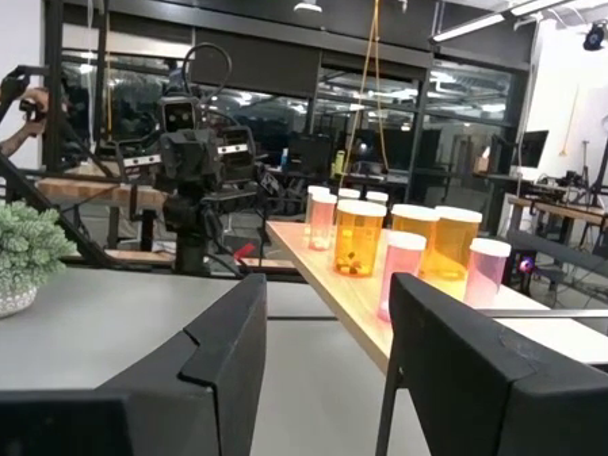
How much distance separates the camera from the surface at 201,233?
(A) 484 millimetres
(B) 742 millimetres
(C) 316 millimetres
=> (B)
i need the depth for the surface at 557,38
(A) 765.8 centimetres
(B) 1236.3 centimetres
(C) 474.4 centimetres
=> (C)
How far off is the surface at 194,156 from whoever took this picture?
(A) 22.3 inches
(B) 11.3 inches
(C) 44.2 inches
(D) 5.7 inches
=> (A)
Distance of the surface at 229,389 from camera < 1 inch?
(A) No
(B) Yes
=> (A)
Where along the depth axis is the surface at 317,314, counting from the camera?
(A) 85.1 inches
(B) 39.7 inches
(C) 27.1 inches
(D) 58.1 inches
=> (C)
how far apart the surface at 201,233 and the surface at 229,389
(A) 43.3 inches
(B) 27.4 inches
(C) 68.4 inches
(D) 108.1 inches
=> (B)
